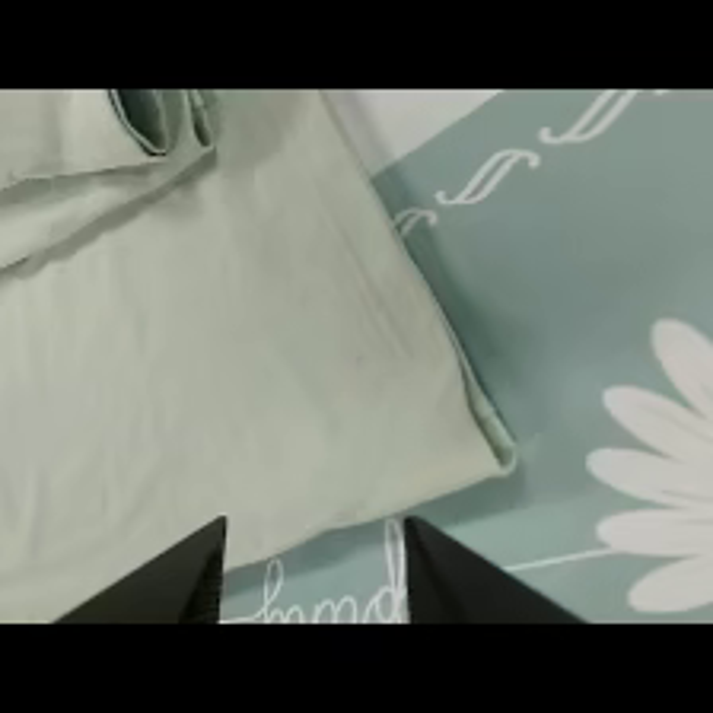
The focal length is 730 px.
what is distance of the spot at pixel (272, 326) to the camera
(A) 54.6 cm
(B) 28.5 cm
(B)

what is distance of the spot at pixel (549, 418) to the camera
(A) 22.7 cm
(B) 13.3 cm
(A)

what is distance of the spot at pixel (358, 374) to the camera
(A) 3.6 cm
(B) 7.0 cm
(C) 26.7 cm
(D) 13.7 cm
(C)

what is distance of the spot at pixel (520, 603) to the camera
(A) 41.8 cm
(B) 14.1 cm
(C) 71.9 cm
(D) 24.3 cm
(B)

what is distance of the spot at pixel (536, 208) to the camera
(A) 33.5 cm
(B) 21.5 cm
(B)

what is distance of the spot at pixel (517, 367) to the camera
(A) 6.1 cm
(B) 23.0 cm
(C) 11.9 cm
(B)

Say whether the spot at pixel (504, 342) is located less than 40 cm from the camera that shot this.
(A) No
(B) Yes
(B)

